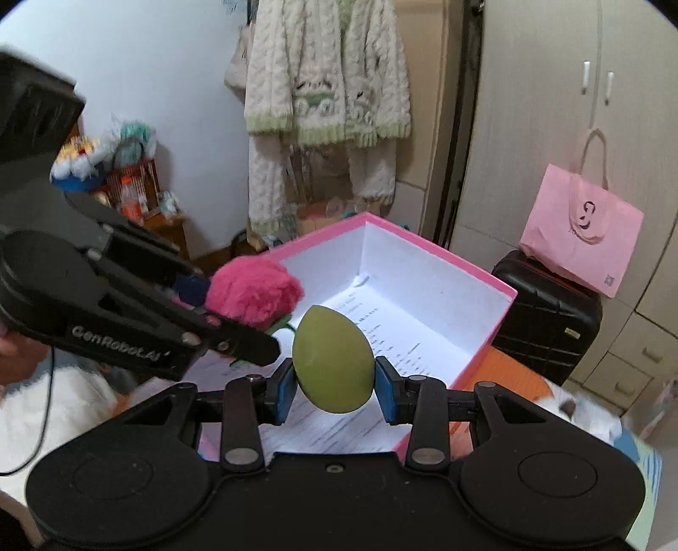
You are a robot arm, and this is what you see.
Is the measured width of the pompom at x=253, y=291 above 3 cm? Return a boolean.
true

Is the olive-green egg-shaped sponge too wide to grasp if the fingers open to 7 cm? Return a boolean.
false

